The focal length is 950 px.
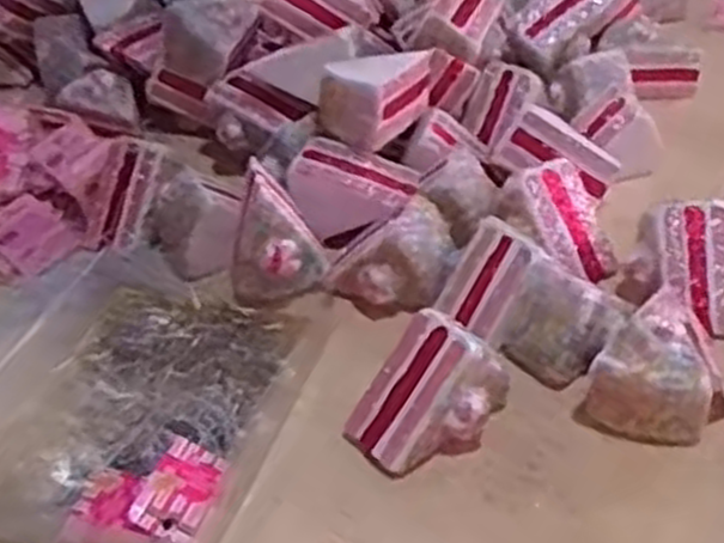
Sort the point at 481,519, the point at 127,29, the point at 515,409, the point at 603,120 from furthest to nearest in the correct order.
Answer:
the point at 127,29, the point at 603,120, the point at 515,409, the point at 481,519

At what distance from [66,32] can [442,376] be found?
56.5 cm

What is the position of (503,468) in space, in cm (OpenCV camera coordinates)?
(8.2, 11.3, 55.0)

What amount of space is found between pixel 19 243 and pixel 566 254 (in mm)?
395

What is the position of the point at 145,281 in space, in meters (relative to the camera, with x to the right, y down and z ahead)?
(-0.155, 0.007, 0.699)

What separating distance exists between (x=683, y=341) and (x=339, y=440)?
20.9 cm

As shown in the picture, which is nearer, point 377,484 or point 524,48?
point 377,484

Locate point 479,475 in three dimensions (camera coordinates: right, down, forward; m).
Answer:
(0.067, 0.117, 0.547)

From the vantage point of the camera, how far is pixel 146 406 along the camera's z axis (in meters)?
0.591

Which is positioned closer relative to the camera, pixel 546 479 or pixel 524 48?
pixel 546 479

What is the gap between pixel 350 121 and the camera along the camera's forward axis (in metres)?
0.695

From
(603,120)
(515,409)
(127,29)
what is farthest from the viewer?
(127,29)

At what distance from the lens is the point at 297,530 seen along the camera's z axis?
532 millimetres

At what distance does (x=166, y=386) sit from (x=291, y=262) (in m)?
0.116

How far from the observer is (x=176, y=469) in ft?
1.750

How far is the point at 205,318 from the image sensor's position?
65.0 centimetres

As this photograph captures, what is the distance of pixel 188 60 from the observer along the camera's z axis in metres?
0.800

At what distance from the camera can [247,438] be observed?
573 millimetres

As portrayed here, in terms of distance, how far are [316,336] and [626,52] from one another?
1.289 feet

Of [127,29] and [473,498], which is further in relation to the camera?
[127,29]

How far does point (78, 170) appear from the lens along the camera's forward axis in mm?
740

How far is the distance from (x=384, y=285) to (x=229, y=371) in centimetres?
11.6

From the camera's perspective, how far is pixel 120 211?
0.729 meters
